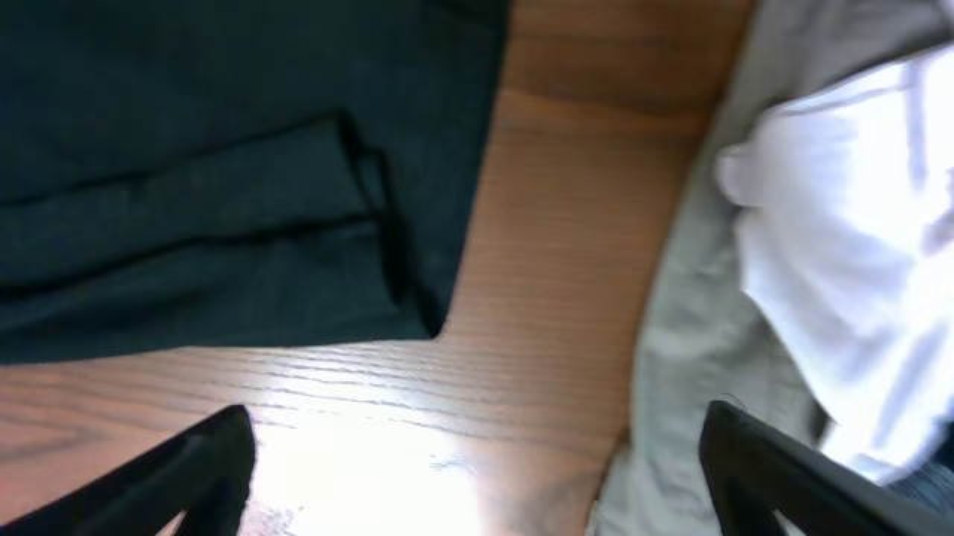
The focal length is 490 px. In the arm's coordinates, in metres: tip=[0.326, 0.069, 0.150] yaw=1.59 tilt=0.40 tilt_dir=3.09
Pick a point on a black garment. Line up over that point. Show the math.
Black garment: at (243, 136)
Where the gripper would land: (465, 321)
Gap right in the image ≈ -0.115 m
Gap up in the image ≈ 0.096 m
Image right, in the arm's axes = (cos(yaw), sin(yaw)) = (cos(1.59), sin(1.59)) = (-0.019, 1.000)
Image up, in the arm's axes = (-sin(yaw), cos(yaw)) = (-1.000, -0.019)
Move = gap right × image right + gap up × image up = -0.115 × (-0.019, 1.000) + 0.096 × (-1.000, -0.019) = (-0.094, -0.117) m
Target = tip + move = (0.326, 0.069) + (-0.094, -0.117) = (0.232, -0.048) m
Length of the move = √((-0.094)² + (-0.117)²) = 0.150 m
Lined up before the move (within 0.02 m)? 0.150 ≥ 0.02, so no
